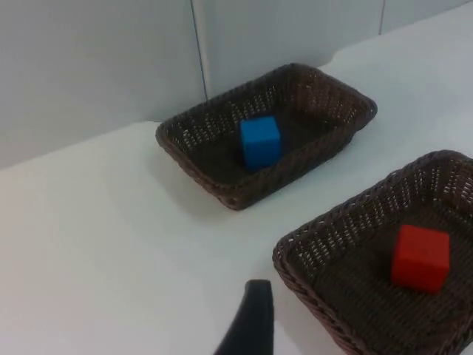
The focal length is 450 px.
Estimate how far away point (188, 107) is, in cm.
83.3
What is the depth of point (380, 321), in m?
0.482
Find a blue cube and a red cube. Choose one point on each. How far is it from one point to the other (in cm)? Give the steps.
Blue cube: pixel (260, 132), depth ≈ 63.6 cm
Red cube: pixel (421, 260), depth ≈ 47.4 cm
Offset in the image plane ≈ 22.1 cm
Depth offset = 63.6 − 47.4 = 16.2 cm
Distance = √(offset in the image plane² + depth offset²) = √(22.1² + 16.2²) = 27.4 cm
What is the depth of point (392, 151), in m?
0.692
